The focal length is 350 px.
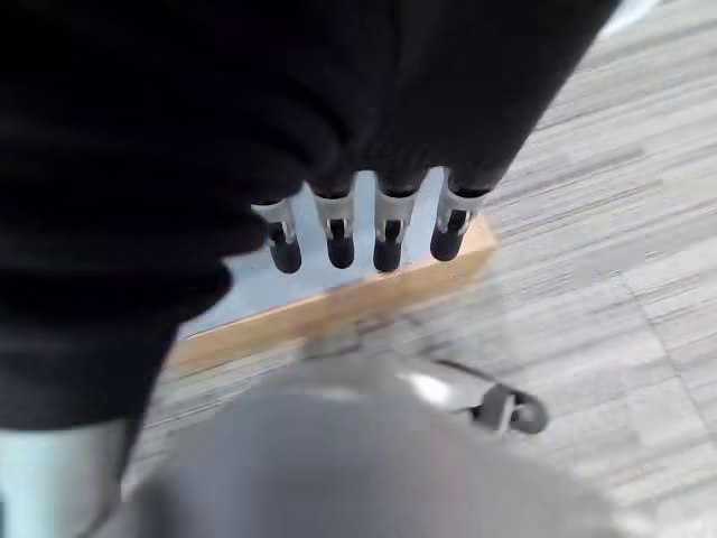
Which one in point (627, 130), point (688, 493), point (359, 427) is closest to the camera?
point (359, 427)

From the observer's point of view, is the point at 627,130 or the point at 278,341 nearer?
the point at 278,341

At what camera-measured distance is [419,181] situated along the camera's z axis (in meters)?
0.11

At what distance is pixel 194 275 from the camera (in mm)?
71

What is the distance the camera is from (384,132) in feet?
0.27

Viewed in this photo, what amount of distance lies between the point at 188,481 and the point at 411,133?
0.655 feet

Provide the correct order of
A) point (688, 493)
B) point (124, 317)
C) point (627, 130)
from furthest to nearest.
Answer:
point (627, 130), point (688, 493), point (124, 317)

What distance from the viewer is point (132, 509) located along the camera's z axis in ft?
0.50

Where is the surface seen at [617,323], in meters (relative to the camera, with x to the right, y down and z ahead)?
(0.464, 0.063, 0.596)

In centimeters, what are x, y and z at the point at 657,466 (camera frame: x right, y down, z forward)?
(45.9, 26.3, 51.1)

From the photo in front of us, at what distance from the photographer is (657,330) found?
1.911 feet

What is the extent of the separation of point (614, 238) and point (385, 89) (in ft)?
2.52

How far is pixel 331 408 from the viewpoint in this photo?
222 millimetres

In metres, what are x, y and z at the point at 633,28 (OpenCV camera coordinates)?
(0.711, -0.627, 0.847)

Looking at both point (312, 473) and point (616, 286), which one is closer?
point (312, 473)

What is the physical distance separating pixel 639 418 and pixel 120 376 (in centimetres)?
70.7

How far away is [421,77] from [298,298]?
42.1cm

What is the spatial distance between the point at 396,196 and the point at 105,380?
9.8 cm

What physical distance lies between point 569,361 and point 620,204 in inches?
13.05

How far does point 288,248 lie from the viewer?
0.17 meters

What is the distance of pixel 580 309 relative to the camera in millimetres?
613

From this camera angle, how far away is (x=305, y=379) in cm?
24.6

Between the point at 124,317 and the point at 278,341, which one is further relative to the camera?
the point at 278,341
